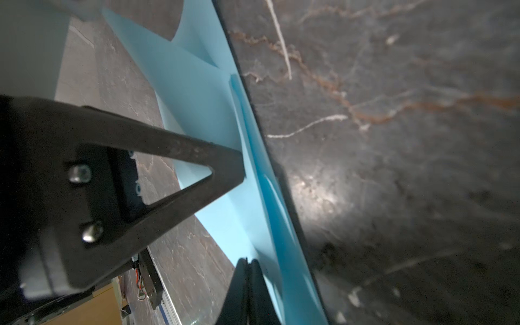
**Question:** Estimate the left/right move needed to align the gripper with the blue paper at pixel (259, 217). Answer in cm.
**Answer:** 0.6cm to the right

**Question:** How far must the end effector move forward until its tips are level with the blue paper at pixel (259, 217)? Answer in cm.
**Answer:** 0.8cm

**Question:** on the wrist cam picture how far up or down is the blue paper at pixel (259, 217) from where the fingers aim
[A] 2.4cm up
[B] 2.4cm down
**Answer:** [A]

